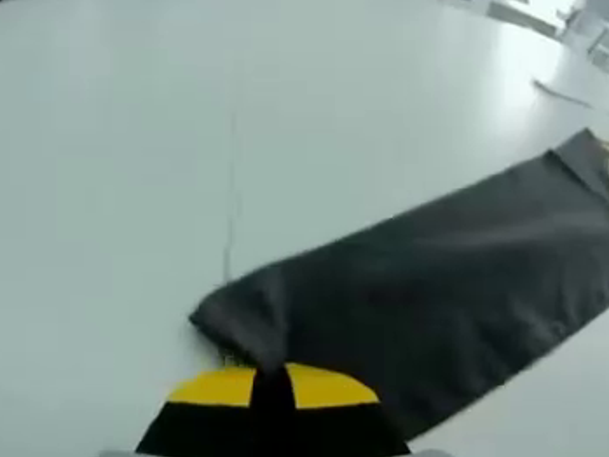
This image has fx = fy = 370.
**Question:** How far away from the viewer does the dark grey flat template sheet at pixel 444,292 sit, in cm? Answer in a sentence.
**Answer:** The dark grey flat template sheet at pixel 444,292 sits 15.7 centimetres from the camera.

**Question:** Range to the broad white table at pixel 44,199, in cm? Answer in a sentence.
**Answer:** The broad white table at pixel 44,199 lies at roughly 16.2 centimetres from the camera.

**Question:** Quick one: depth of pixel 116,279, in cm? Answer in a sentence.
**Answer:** Pixel 116,279 appears at a camera distance of 13.9 centimetres.

